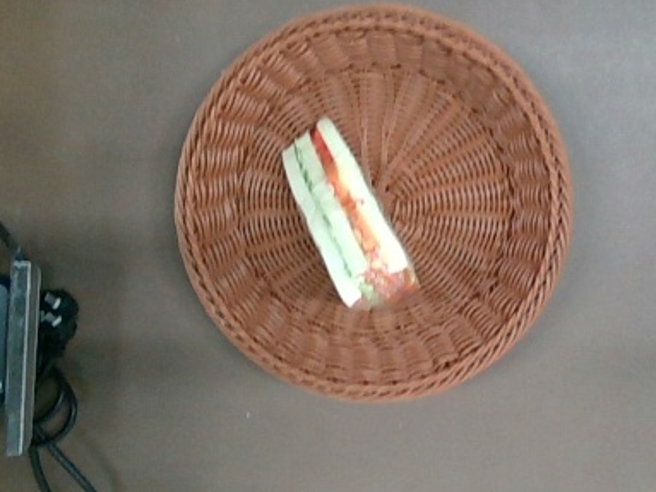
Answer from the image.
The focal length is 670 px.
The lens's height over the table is 548 mm.
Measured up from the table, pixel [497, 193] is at 15 mm.
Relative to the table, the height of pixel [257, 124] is 19 mm.
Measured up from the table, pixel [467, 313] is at 20 mm.
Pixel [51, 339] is 26 mm above the table.
